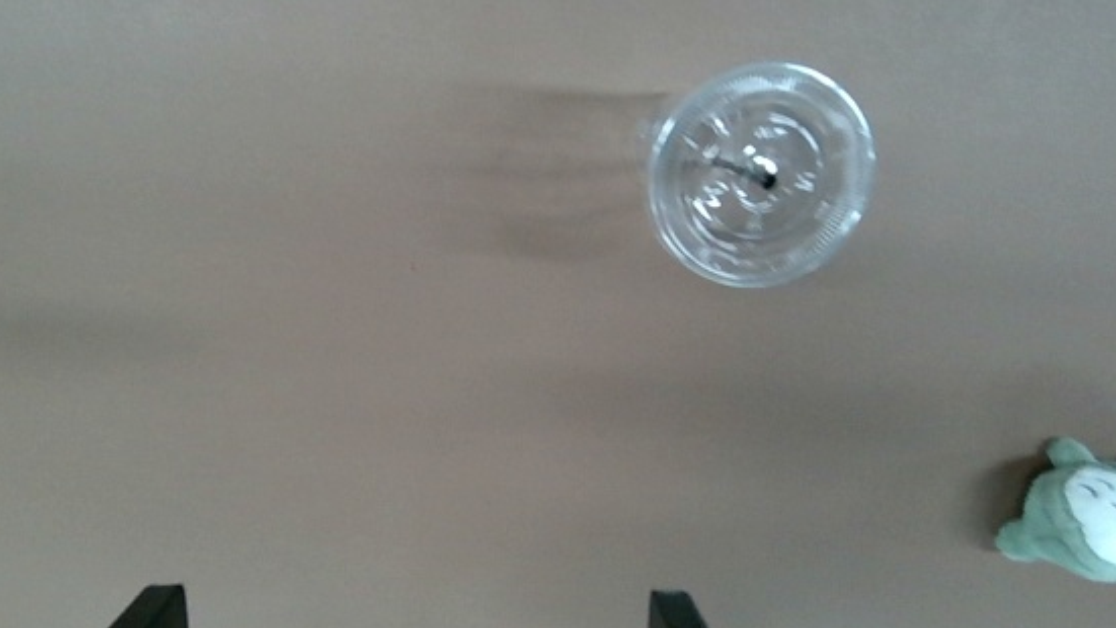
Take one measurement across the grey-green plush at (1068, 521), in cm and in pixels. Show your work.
Real size ≈ 8.3 cm
Opposite edges: (1057, 563), (1088, 448)
Apparent size = sqrt((1088 - 1057)^2 + (563 - 448)^2) = 119 px
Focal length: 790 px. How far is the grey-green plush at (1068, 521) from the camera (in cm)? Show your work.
Distance from the camera = focal length * real size / apparent size = 790 * 8.3 / 119 = 55.1 cm
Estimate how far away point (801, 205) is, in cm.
34.8
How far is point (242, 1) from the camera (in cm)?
44.9
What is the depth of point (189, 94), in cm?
46.5
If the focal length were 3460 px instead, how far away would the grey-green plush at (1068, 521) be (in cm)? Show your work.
Distance from the camera = focal length * real size / apparent size = 3460 * 8.3 / 119 = 241.3 cm
